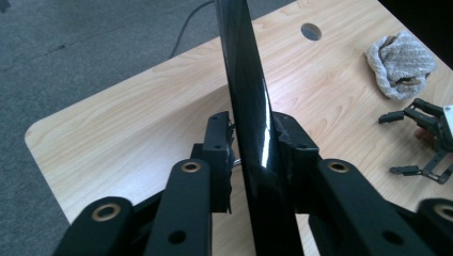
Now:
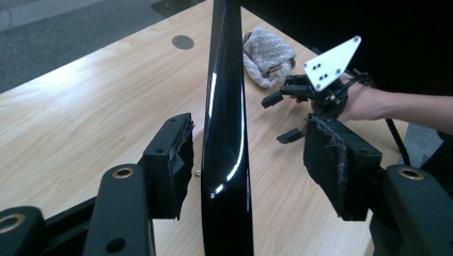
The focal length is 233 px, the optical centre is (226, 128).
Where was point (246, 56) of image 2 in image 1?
[380, 61]
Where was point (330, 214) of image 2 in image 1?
hidden
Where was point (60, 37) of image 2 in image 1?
out of view
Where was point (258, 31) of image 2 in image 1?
[404, 38]
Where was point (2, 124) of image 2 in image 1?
[163, 94]
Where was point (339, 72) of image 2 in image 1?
out of view
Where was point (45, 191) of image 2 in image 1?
hidden
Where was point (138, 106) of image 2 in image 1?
[271, 96]
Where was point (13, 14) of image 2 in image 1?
out of view
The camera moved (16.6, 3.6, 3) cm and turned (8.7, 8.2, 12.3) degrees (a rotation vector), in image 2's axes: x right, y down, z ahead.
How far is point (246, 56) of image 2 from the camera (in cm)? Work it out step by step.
Same point in image 1: (380, 61)
Lens distortion: small
With the camera's turn undone = (380, 61) rotated by (-8.7, -8.2, -12.3) degrees = (320, 77)
Shift in x = 320 - 246 = 74 px
Pixels from centre = 320 - 226 = 94 px
Depth = (focal length * move right - pixels from centre * move ahead) / shift = (233 * 16.6 - 94 * 3) / 74 = (3867.8 - 282) / 74 = 3585.8 / 74 = 48.5 cm
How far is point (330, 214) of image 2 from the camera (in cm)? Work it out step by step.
Same point in image 1: hidden, so can't triangulate
Depth by eye: about 37.4 cm
